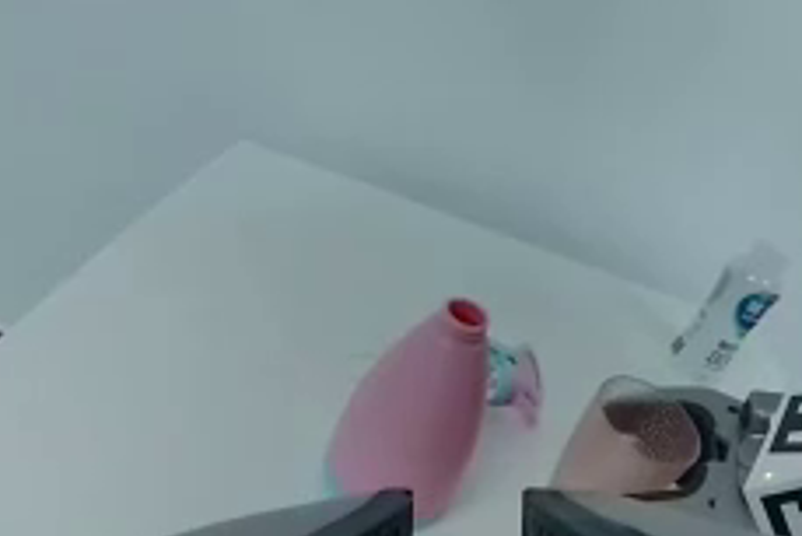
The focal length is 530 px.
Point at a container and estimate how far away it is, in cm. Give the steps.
Position in the image: (411, 404)
Edge pixels: (366, 378), (482, 428)
Apparent size = √((482 - 366)² + (428 - 378)²) = 126 px
Real size ≈ 6.8 cm
Depth = focal length · real size / apparent size = 530 · 6.8 / 126 = 28.6 cm
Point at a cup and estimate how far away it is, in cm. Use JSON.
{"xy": [646, 443], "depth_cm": 32.6}
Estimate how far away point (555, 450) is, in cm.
40.7
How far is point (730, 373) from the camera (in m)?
0.625
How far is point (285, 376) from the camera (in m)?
0.370
